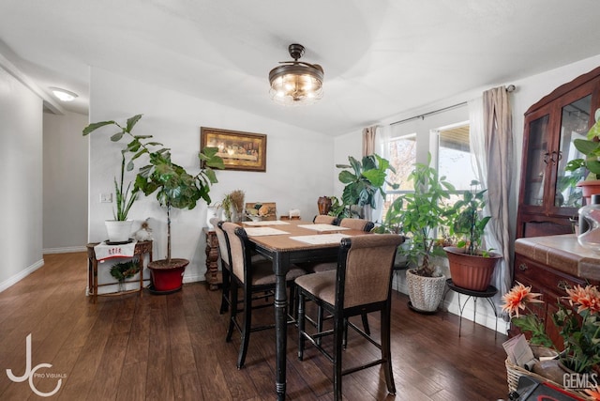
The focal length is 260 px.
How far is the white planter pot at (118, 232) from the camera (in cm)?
290.8
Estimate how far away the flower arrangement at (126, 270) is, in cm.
305.7
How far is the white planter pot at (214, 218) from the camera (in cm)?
351.0
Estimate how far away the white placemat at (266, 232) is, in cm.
219.9
